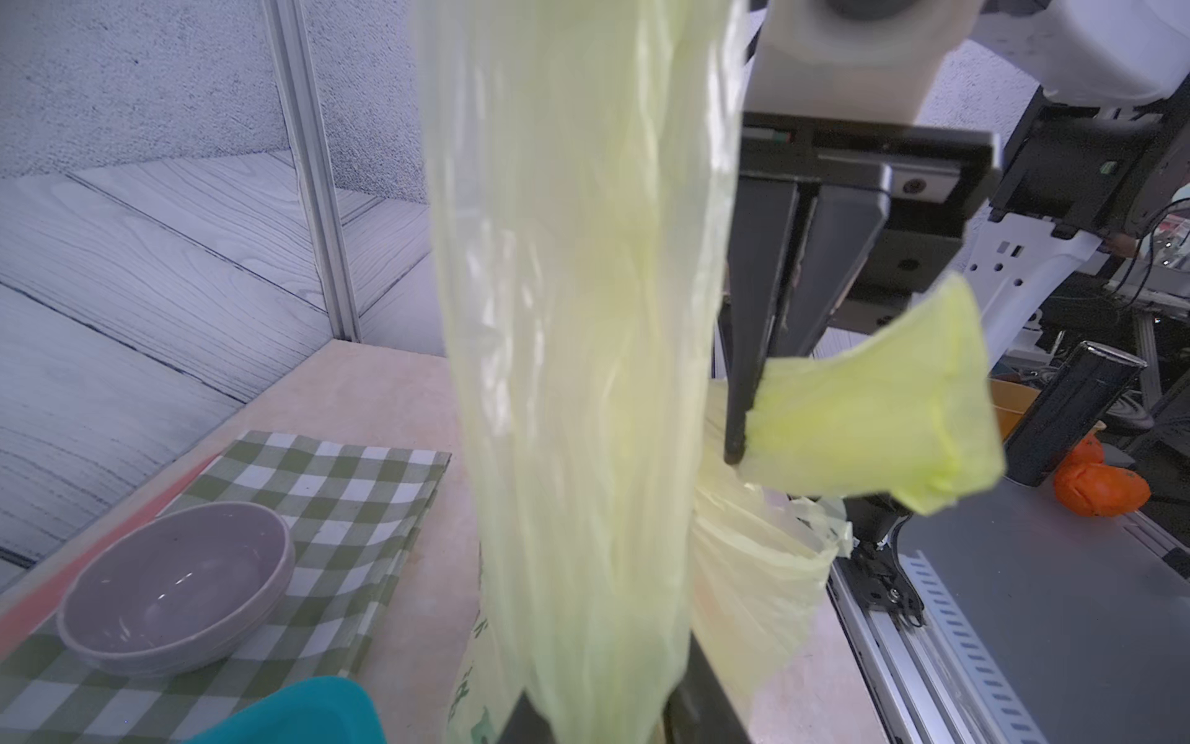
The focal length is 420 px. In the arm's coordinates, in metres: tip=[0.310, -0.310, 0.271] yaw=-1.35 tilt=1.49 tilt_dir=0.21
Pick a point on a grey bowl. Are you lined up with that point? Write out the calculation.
Grey bowl: at (163, 606)
Where the gripper would land, going straight down: (610, 630)
Error right in the image ≈ -0.288 m
Error up in the image ≈ 0.120 m
Image right, in the arm's axes = (cos(yaw), sin(yaw)) = (cos(-1.35), sin(-1.35)) = (0.219, -0.976)
Image up, in the arm's axes = (-sin(yaw), cos(yaw)) = (0.976, 0.219)
Move = error right × image right + error up × image up = -0.288 × (0.219, -0.976) + 0.120 × (0.976, 0.219) = (0.054, 0.307) m
Goal = tip + move = (0.310, -0.310) + (0.054, 0.307) = (0.364, -0.003) m
Length of the move = √(0.054² + 0.307²) = 0.312 m
Lined up (within 0.02 m)? 0.312 ≥ 0.02, so no
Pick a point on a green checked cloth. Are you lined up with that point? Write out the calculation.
Green checked cloth: at (353, 497)
Where the gripper would land, going straight down: (610, 630)
Error right in the image ≈ -0.226 m
Error up in the image ≈ 0.245 m
Image right, in the arm's axes = (cos(yaw), sin(yaw)) = (cos(-1.35), sin(-1.35)) = (0.219, -0.976)
Image up, in the arm's axes = (-sin(yaw), cos(yaw)) = (0.976, 0.219)
Move = error right × image right + error up × image up = -0.226 × (0.219, -0.976) + 0.245 × (0.976, 0.219) = (0.190, 0.274) m
Goal = tip + move = (0.310, -0.310) + (0.190, 0.274) = (0.500, -0.036) m
Length of the move = √(0.190² + 0.274²) = 0.333 m
Lined up (within 0.02 m)? 0.333 ≥ 0.02, so no
